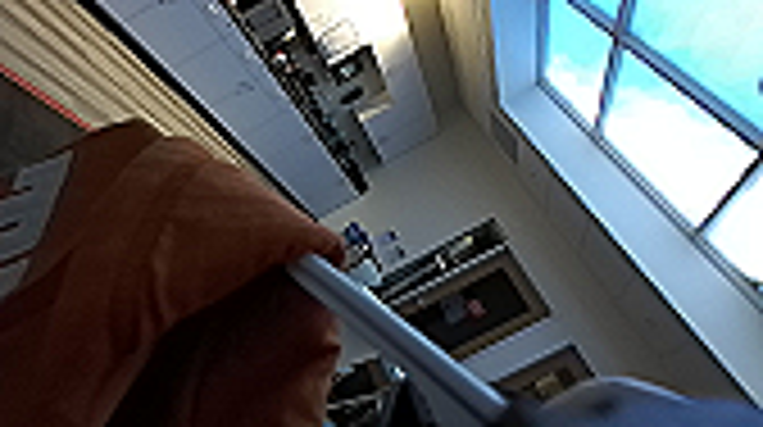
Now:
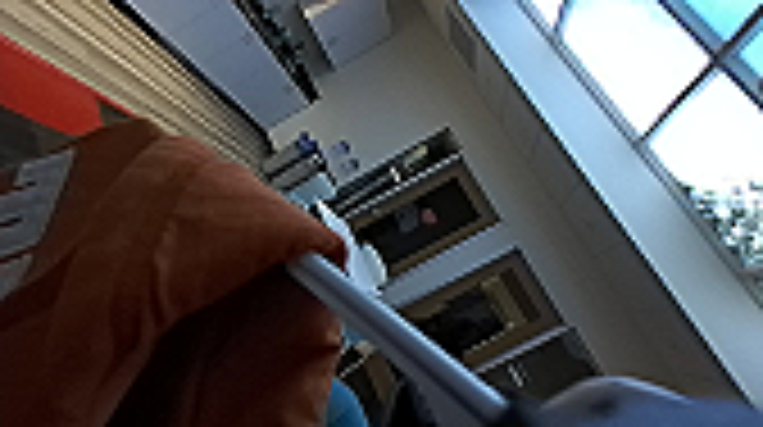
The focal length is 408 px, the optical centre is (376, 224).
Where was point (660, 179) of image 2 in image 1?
[725, 274]
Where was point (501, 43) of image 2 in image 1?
[542, 138]
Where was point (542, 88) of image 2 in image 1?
[587, 180]
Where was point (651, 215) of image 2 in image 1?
[719, 311]
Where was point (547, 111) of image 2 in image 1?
[592, 202]
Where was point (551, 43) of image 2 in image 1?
[592, 138]
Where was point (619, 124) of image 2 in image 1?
[671, 216]
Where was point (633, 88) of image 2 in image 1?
[681, 180]
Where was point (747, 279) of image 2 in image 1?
out of view
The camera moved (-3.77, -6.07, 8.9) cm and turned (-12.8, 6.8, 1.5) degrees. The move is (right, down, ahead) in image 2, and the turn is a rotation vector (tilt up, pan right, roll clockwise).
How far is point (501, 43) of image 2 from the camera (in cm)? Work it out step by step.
Match in image 1: (542, 138)
Lens distortion: small
Without the rotation = (542, 138) rotated by (12.8, -6.8, -1.5) degrees = (494, 38)
Parallax in x = 494 − 501 = -7 px, too small to triangulate
Estimated depth ≈ 418.6 cm
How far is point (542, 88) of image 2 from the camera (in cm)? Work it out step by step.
Match in image 1: (587, 180)
Lens distortion: small
Without the rotation = (587, 180) rotated by (12.8, -6.8, -1.5) degrees = (535, 84)
Parallax in x = 535 − 542 = -7 px, too small to triangulate
Estimated depth ≈ 396.2 cm
